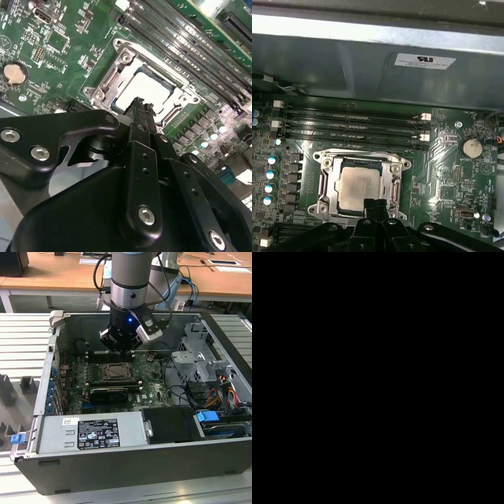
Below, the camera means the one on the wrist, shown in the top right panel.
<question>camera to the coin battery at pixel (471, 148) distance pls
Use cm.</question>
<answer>roughly 21.3 cm</answer>
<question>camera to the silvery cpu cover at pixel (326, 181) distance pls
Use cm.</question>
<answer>roughly 21.3 cm</answer>
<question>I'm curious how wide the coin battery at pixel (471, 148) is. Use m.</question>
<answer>roughly 0.023 m</answer>
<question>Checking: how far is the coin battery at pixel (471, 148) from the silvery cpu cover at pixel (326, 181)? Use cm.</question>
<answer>roughly 15.3 cm</answer>
